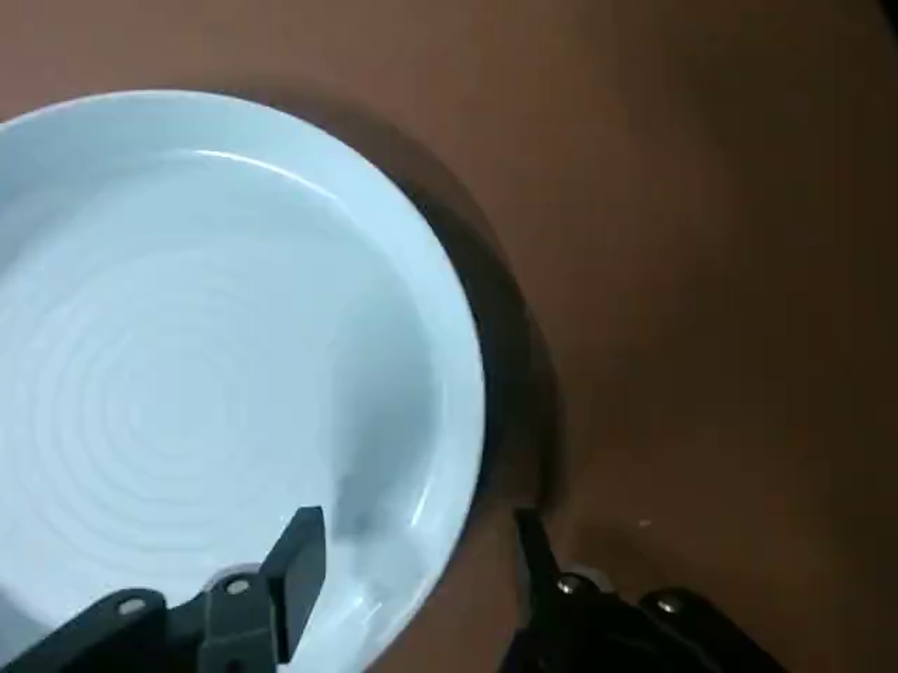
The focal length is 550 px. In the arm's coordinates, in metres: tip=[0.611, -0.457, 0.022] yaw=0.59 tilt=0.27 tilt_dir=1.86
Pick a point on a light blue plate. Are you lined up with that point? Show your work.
Light blue plate: at (211, 365)
Spot straight below the gripper: (421, 529)
Error right in the image: about -0.062 m
Error up in the image: about 0.048 m
Image right, in the arm's axes = (cos(yaw), sin(yaw)) = (cos(0.59), sin(0.59)) = (0.831, 0.556)
Image up, in the arm's axes = (-sin(yaw), cos(yaw)) = (-0.556, 0.831)
Move = error right * image right + error up * image up = -0.062 * (0.831, 0.556) + 0.048 * (-0.556, 0.831) = (-0.078, 0.005) m
Goal = tip + move = (0.611, -0.457) + (-0.078, 0.005) = (0.533, -0.452) m
Length of the move = sqrt((-0.078)^2 + 0.005^2) = 0.078 m
Lined up (within 0.02 m)? 0.078 >= 0.02, so no
